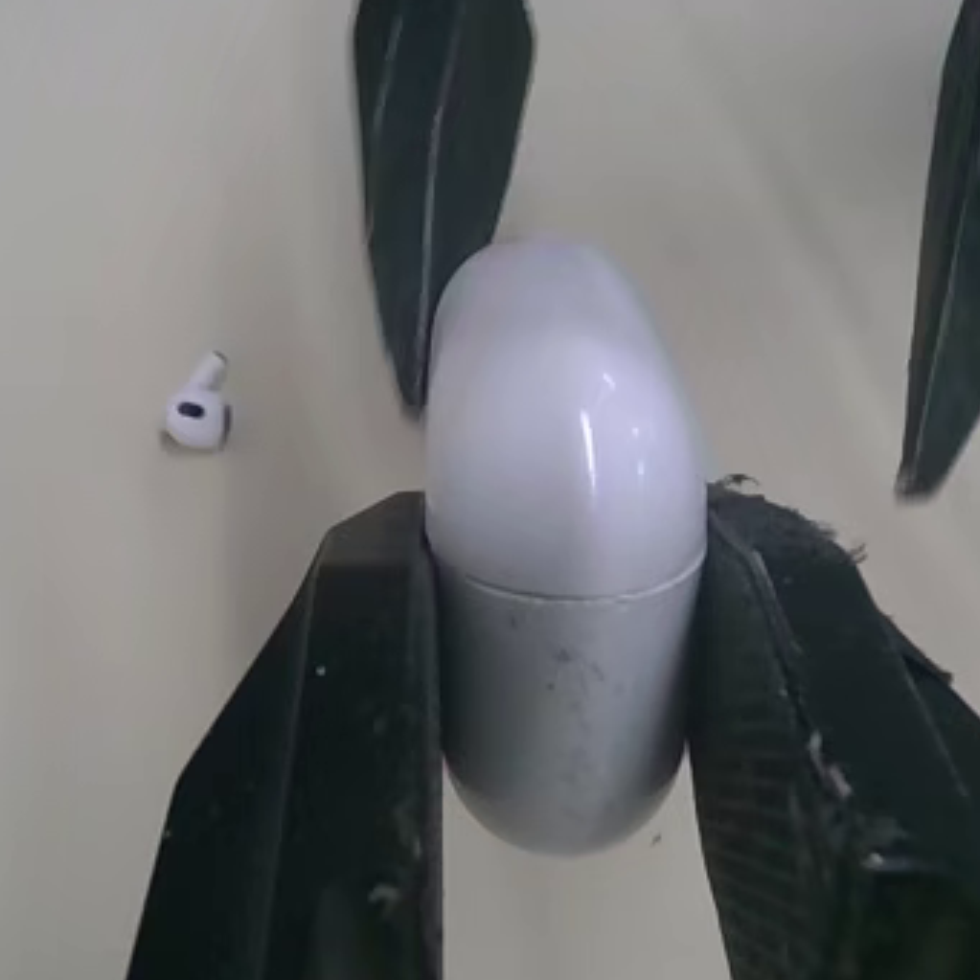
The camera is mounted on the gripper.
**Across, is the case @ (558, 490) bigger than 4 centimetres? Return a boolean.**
false

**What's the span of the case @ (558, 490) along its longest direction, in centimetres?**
4.7 centimetres or so.

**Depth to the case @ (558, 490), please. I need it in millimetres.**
75 millimetres.

